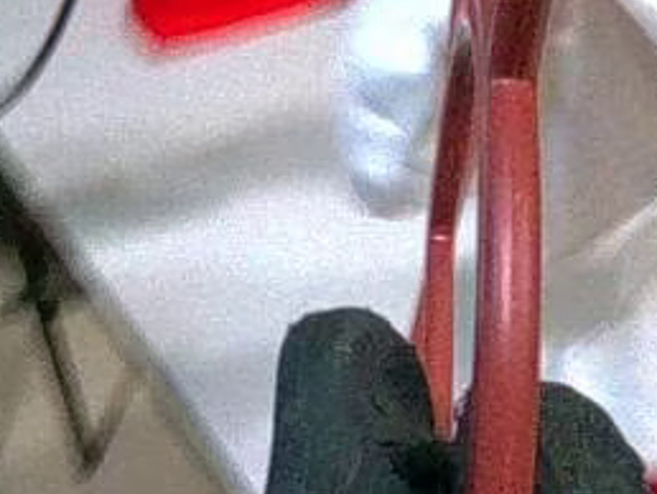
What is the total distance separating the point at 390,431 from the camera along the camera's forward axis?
0.07 metres

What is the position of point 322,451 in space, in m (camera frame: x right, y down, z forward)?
(0.000, 0.014, 0.070)

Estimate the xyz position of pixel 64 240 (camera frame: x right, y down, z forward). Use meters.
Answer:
(-0.125, -0.002, 0.496)

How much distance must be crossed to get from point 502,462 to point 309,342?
0.093 ft

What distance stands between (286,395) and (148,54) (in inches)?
24.00

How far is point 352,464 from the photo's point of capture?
0.223ft

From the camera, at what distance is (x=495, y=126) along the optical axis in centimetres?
7.3

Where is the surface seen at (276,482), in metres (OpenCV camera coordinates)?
(-0.004, 0.017, 0.071)

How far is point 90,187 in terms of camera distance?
534mm

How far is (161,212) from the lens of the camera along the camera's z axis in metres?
0.51

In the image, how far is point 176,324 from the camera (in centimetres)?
43.2

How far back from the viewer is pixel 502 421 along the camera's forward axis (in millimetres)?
64

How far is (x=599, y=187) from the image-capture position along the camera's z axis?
27.9 centimetres

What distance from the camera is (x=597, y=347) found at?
336mm
